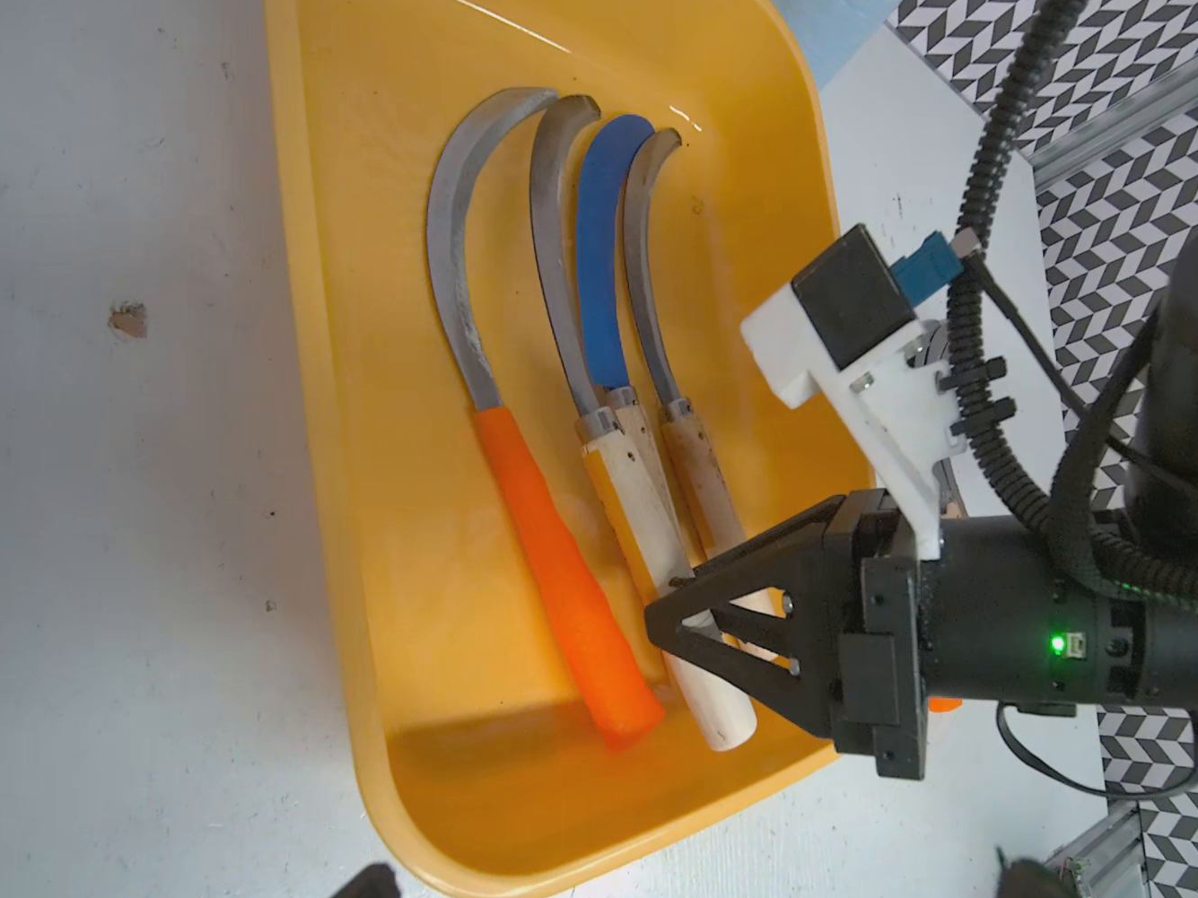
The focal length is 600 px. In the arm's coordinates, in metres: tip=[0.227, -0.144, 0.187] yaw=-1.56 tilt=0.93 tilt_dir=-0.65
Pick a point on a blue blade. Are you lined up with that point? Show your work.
Blue blade: at (615, 145)
Where the gripper would land if lowered vertically: (369, 754)
Gap right in the picture: about 0.083 m
Gap up in the picture: about 0.267 m
Picture right, in the arm's axes = (cos(yaw), sin(yaw)) = (cos(-1.56), sin(-1.56)) = (0.011, -1.000)
Picture up, in the arm's axes = (-sin(yaw), cos(yaw)) = (1.000, 0.011)
Move = gap right * picture right + gap up * picture up = 0.083 * (0.011, -1.000) + 0.267 * (1.000, 0.011) = (0.268, -0.080) m
Target = tip + move = (0.227, -0.144) + (0.268, -0.080) = (0.495, -0.224) m
Distance to move = sqrt(0.268^2 + (-0.080)^2) = 0.280 m
Lined up (within 0.02 m)? 0.280 >= 0.02, so no
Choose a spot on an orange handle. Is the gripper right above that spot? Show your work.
Orange handle: at (621, 702)
Where the gripper would land if lowered vertically: (369, 754)
Gap right in the picture: about 0.091 m
Gap up in the picture: about 0.015 m
Picture right, in the arm's axes = (cos(yaw), sin(yaw)) = (cos(-1.56), sin(-1.56)) = (0.011, -1.000)
Picture up, in the arm's axes = (-sin(yaw), cos(yaw)) = (1.000, 0.011)
Move = gap right * picture right + gap up * picture up = 0.091 * (0.011, -1.000) + 0.015 * (1.000, 0.011) = (0.016, -0.091) m
Target = tip + move = (0.227, -0.144) + (0.016, -0.091) = (0.243, -0.235) m
Distance to move = sqrt(0.016^2 + (-0.091)^2) = 0.092 m
Lined up (within 0.02 m)? 0.092 >= 0.02, so no
